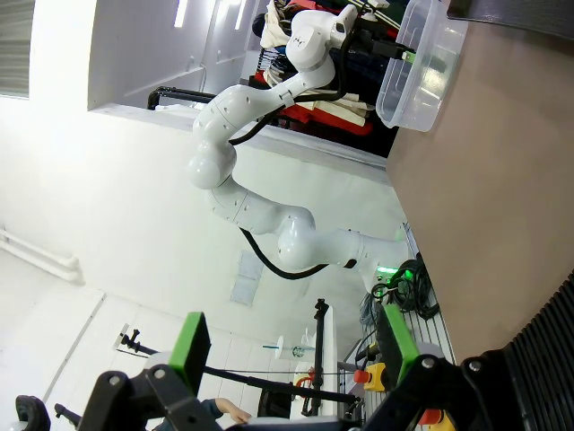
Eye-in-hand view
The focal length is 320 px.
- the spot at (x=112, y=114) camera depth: 1.90 meters
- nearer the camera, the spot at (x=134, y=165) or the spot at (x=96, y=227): The spot at (x=134, y=165)
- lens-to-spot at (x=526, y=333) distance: 0.26 meters
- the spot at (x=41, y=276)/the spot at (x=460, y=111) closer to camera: The spot at (x=460, y=111)
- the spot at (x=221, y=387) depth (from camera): 2.45 meters
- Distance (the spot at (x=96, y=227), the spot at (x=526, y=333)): 2.87 meters
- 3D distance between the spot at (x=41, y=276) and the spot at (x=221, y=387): 2.24 meters
